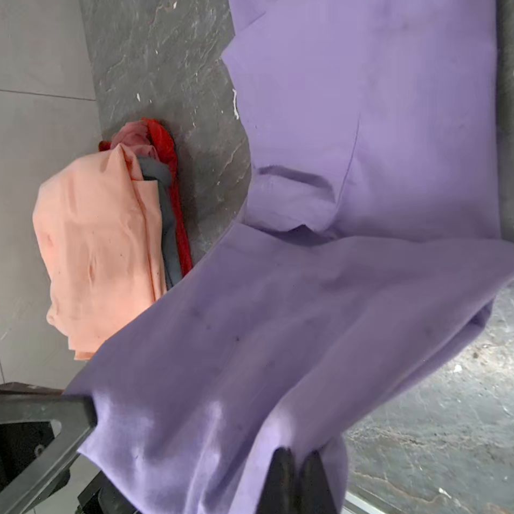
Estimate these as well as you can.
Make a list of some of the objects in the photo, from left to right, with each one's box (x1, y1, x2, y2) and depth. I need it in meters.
- folded peach cloth: [32, 145, 166, 360], 0.411 m
- red cloth: [99, 118, 193, 276], 0.420 m
- gray cloth: [137, 156, 182, 290], 0.382 m

